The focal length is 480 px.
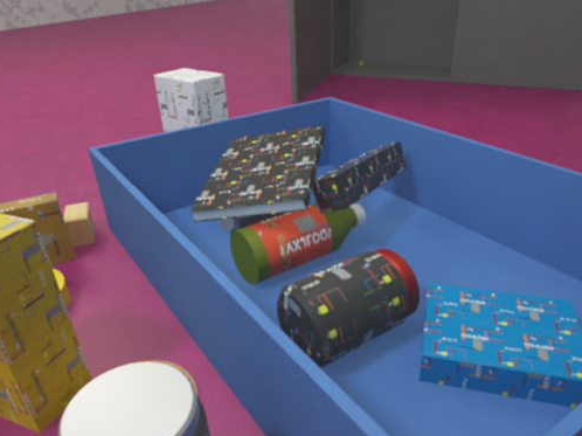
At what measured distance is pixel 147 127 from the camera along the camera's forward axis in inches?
44.07

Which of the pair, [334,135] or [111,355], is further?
[334,135]

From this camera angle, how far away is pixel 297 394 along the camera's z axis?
0.953ft

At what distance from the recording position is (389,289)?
0.42 metres

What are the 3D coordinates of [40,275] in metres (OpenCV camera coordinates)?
(-0.188, 0.043, 0.362)

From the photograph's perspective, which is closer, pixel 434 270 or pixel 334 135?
pixel 434 270

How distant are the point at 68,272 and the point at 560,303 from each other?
1.806ft

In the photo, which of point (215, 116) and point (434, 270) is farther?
point (215, 116)

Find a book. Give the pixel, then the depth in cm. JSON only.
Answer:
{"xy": [262, 175], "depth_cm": 55.6}

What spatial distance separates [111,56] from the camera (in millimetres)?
2028

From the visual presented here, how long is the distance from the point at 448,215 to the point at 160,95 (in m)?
0.49

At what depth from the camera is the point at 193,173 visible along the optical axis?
72.3cm

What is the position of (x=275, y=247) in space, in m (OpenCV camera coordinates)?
(-0.017, 0.032, 0.524)

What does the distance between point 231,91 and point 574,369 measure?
1.21m

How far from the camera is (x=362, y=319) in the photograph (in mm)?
405

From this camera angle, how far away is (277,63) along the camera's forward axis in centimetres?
176.7

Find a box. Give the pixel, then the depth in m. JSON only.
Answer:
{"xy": [358, 178], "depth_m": 0.565}

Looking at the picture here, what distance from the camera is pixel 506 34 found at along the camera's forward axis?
50.98 inches

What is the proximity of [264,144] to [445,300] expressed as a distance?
310mm

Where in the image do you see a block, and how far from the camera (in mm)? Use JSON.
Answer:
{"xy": [80, 225], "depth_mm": 636}
